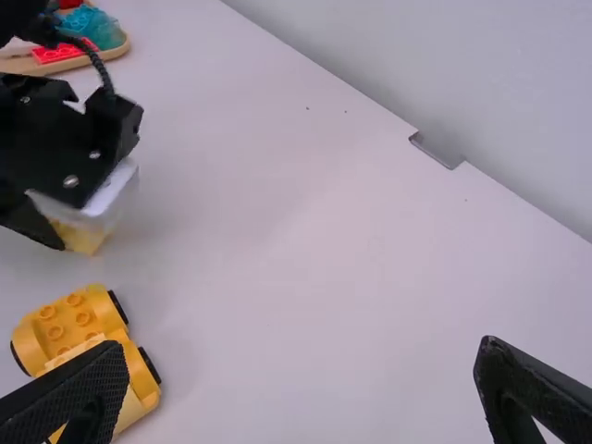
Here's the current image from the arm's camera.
I need to know: is point (568, 318) over 200 millimeters from the camera? (Y/N)
Y
Find the real distance, not the image one, between point (465, 370) and point (330, 132). (in millimeters) No need to be exact.
280 millimeters
Please tell me the depth of point (12, 170) as seen from the camera. (in millimeters) No need to be exact.
182 millimeters
